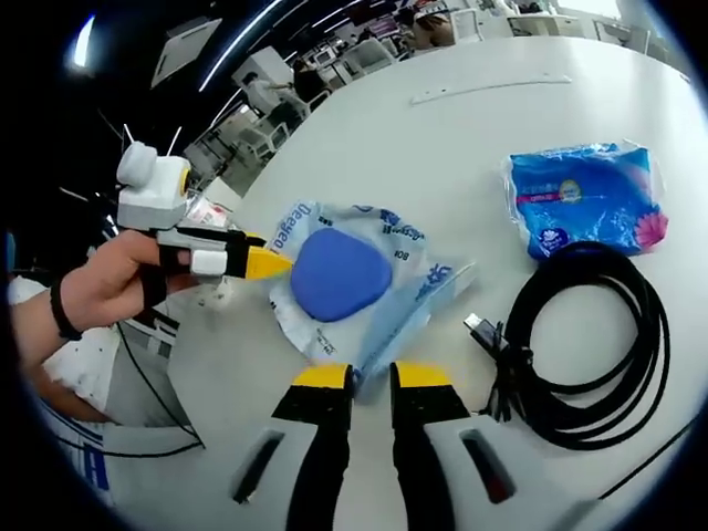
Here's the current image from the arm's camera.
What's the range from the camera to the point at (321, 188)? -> It's roughly 30.3 cm from the lens.
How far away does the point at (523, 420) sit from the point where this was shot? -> The camera is 6.9 cm from the point at (523, 420).
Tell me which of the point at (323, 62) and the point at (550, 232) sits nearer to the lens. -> That's the point at (550, 232).
